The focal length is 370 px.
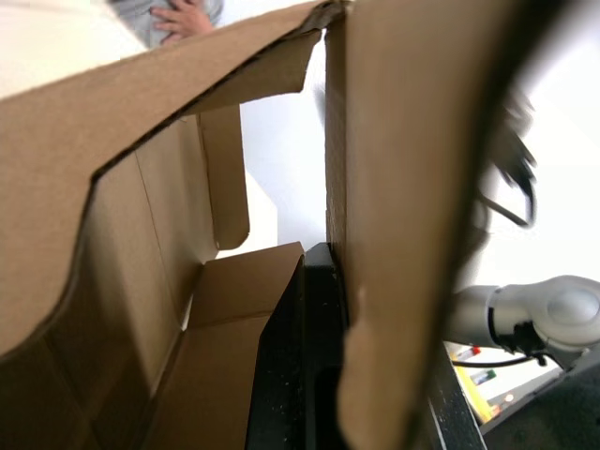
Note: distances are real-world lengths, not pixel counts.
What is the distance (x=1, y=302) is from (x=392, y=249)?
67 mm

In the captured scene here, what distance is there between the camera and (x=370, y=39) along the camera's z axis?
6.1 cm

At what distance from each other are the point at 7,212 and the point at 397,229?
2.54 inches

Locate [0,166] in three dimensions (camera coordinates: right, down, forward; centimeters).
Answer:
(-5.0, -1.0, 6.1)

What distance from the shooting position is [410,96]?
49mm

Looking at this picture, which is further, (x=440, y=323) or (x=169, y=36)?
(x=169, y=36)

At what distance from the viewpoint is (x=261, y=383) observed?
6.6cm

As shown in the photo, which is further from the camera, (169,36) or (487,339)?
(169,36)

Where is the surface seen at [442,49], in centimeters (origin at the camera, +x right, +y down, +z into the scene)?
(1.5, -1.8, 3.8)

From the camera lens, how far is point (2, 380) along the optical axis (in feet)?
0.28

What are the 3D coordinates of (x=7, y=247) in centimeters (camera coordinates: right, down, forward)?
(-4.9, 0.4, 6.1)

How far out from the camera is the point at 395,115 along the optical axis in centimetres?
5.5

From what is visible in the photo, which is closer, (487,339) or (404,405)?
(404,405)

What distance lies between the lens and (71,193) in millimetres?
62

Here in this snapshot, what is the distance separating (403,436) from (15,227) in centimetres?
7.4

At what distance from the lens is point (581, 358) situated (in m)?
0.29

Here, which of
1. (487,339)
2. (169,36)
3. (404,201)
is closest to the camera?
(404,201)

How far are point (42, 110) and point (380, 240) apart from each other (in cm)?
6.4

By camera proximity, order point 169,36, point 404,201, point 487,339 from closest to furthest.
1. point 404,201
2. point 487,339
3. point 169,36

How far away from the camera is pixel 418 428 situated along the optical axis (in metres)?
0.06

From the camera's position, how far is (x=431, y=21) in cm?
4.1

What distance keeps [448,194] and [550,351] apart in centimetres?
35.3

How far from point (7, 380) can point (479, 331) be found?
387 mm
